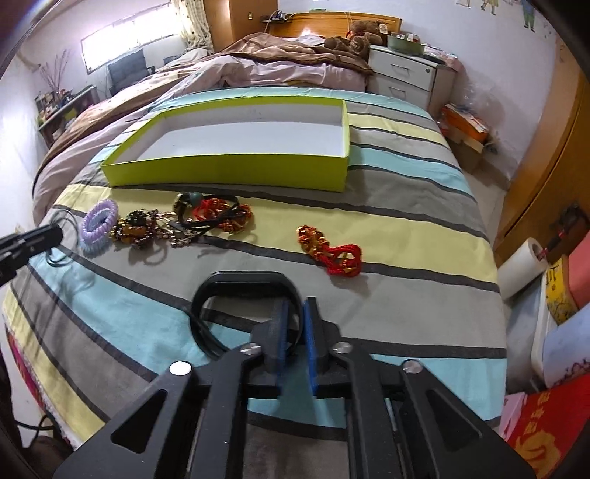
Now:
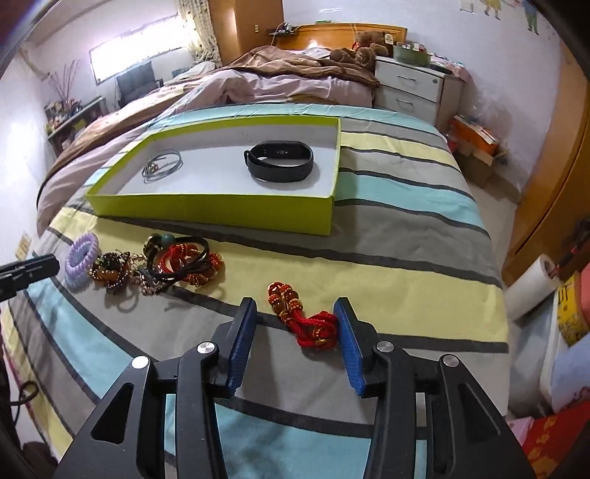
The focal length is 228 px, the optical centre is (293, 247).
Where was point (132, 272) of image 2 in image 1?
[159, 228]
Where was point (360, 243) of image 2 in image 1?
[369, 199]
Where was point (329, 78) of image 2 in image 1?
[323, 65]
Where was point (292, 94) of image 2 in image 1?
[287, 80]
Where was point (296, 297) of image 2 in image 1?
[323, 236]
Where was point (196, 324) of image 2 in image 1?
[231, 265]
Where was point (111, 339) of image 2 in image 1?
[139, 292]
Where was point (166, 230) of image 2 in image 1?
[191, 191]
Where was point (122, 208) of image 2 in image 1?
[142, 175]
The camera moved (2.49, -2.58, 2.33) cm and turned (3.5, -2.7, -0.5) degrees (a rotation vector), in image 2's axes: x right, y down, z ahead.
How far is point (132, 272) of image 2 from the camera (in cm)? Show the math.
Same point in image 1: (159, 228)
Lens distortion: too large to triangulate
Estimated depth ≈ 14.1 cm
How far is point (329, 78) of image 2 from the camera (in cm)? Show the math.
Same point in image 1: (323, 65)
Lens distortion: too large to triangulate
Estimated depth ≈ 86.5 cm
